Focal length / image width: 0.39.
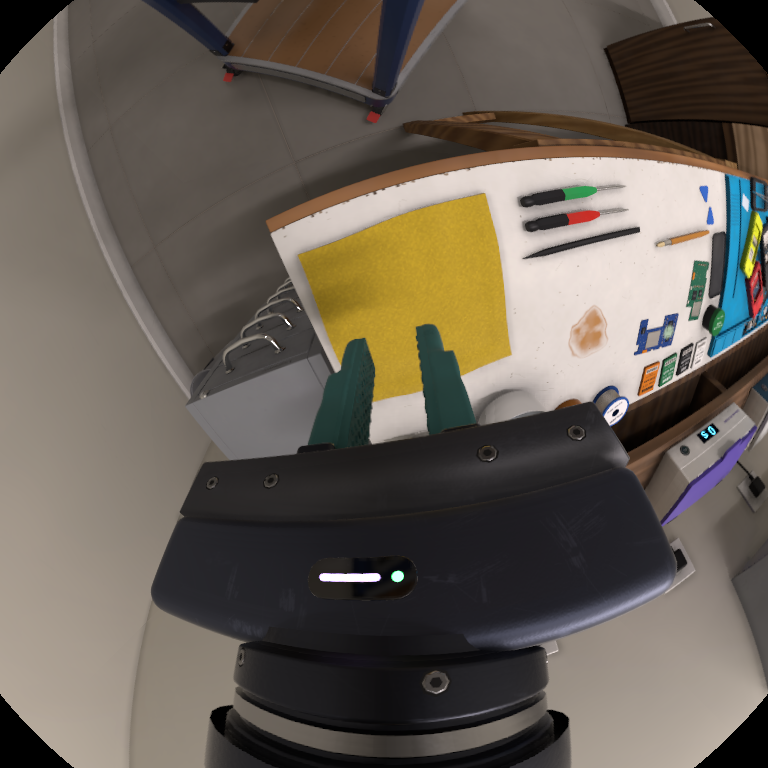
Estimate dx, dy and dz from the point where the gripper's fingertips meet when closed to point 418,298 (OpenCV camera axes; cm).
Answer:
(2.2, -4.9, 7.7)

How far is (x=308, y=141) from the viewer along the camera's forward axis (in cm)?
67.6

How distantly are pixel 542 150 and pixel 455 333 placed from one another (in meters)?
0.18

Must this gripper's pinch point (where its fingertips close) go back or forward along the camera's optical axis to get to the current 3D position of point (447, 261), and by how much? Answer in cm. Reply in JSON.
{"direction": "forward", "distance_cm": 6.0}

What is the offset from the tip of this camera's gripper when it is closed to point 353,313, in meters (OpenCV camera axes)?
(-0.030, -0.038, 0.080)

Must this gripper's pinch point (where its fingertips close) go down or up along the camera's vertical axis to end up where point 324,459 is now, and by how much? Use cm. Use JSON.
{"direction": "down", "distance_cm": 3.6}

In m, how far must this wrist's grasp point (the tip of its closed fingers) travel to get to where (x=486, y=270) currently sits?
0.12

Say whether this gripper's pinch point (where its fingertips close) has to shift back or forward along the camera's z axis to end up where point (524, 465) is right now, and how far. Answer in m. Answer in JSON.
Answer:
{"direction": "back", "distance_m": 0.099}

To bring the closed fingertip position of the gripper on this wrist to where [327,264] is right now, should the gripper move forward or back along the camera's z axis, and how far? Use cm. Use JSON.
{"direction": "forward", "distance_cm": 5.6}

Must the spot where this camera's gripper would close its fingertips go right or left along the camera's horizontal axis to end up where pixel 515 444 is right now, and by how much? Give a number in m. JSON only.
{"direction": "right", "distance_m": 0.022}

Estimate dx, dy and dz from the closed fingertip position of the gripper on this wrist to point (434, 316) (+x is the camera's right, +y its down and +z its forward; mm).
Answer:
(36, -37, 86)

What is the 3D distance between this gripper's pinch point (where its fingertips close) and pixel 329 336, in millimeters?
104

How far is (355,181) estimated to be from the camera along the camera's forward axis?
30.20 inches

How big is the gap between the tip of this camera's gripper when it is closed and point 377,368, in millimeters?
111

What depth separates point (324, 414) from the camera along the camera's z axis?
104 mm

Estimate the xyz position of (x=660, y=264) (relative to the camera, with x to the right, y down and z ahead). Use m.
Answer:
(0.309, -0.133, 0.210)

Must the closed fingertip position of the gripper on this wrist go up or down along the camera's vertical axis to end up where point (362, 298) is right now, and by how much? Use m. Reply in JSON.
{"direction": "up", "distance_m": 0.048}

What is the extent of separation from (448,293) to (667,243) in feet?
0.88

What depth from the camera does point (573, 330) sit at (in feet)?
0.83

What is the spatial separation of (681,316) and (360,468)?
455mm
